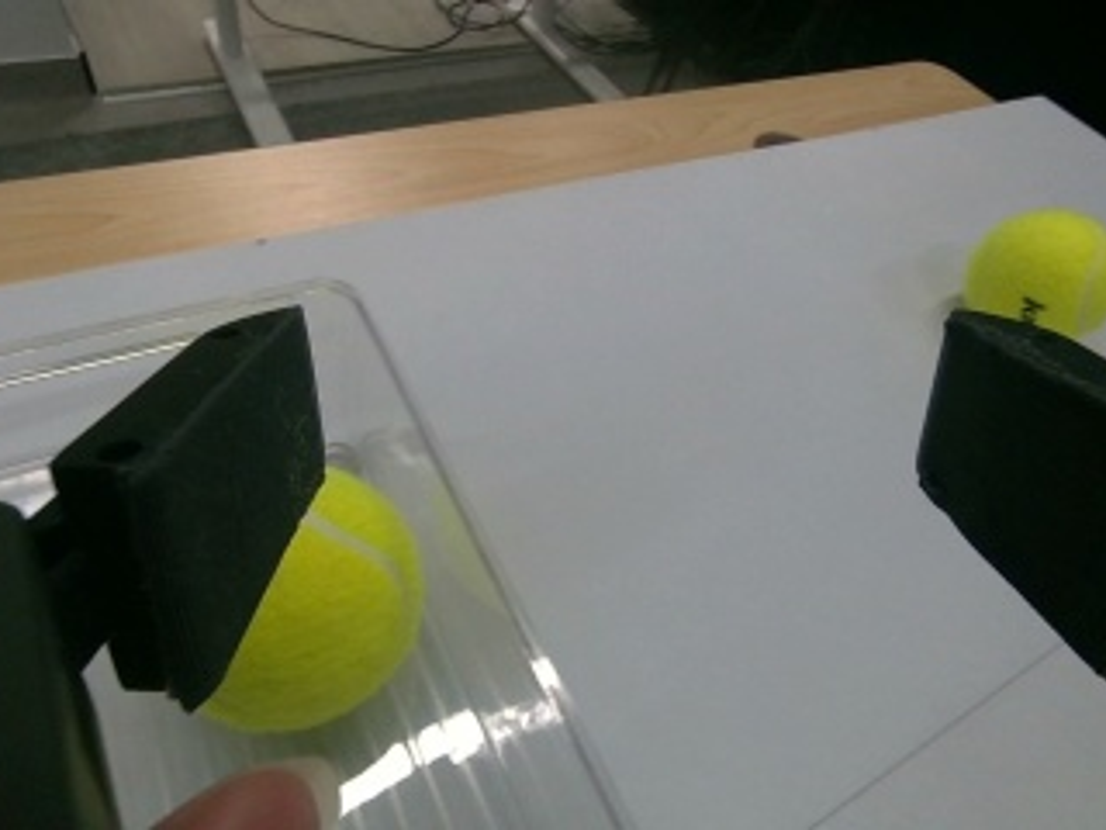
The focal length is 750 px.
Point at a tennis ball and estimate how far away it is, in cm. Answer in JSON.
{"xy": [326, 644], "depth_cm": 17.0}
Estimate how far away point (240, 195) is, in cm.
38.0
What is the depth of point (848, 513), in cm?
29.0
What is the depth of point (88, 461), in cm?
6.5
